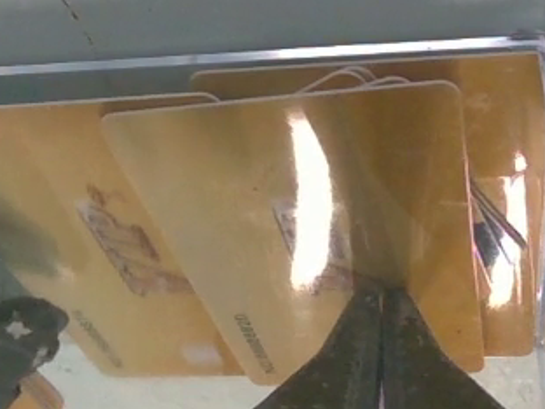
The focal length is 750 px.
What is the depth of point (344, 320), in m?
0.126
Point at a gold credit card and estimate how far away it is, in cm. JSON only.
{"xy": [299, 186], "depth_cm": 12.4}
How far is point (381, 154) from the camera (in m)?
0.118
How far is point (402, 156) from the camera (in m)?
0.118
